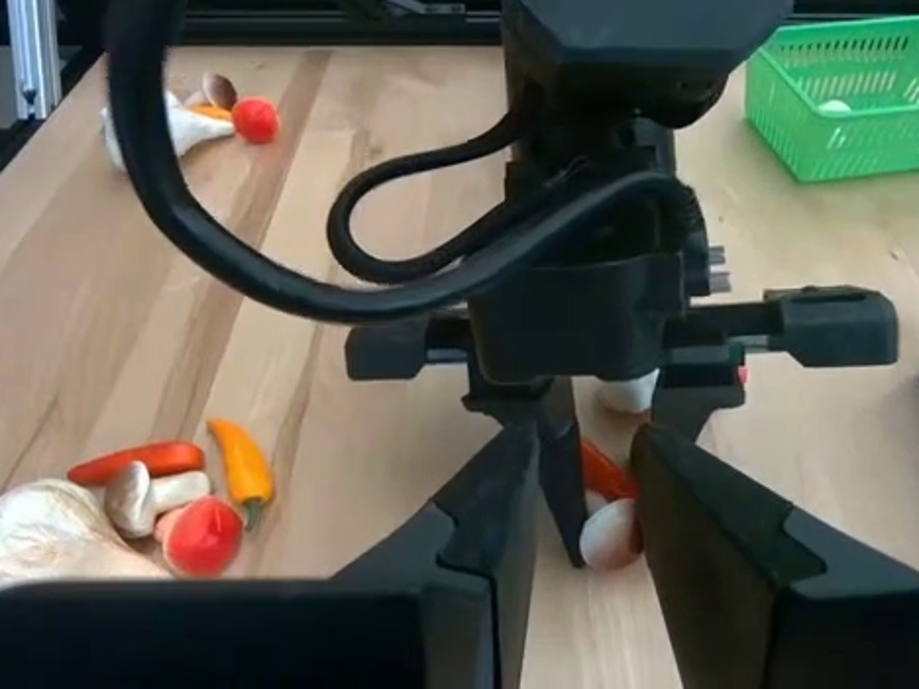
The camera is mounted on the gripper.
**Question:** Gripper shoves the orange carrot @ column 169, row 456 sideways, camera view: which way does it go, right or left?
**Answer:** left

**Question:** Which way should the camera pan to bring the orange carrot to the middle of the frame: right or left?
**Answer:** left

